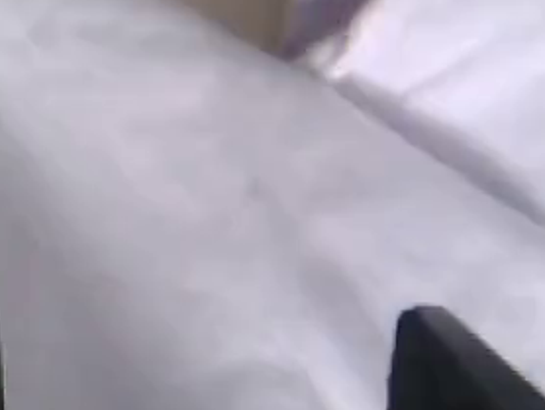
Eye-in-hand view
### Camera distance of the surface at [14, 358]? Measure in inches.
approx. 8.9 inches

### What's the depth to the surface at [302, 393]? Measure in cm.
approx. 24.0 centimeters

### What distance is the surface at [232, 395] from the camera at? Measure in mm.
approx. 236 millimeters

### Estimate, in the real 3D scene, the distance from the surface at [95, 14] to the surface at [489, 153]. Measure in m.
approx. 0.105 meters

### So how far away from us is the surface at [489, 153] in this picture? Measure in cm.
approx. 24.8 centimeters

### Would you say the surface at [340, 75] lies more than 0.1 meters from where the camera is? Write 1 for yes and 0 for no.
1

